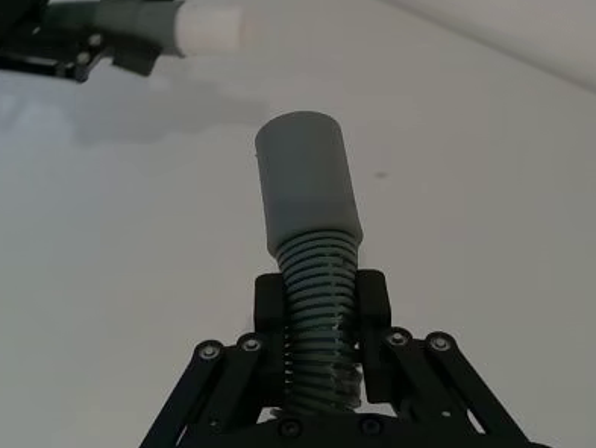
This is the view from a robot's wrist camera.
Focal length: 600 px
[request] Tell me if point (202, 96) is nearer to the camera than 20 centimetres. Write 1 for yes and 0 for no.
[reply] 0
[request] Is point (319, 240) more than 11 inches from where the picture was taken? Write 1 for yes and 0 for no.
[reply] 0
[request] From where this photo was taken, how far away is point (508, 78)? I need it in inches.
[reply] 17.2 inches
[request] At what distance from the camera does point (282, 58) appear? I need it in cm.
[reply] 45.4 centimetres
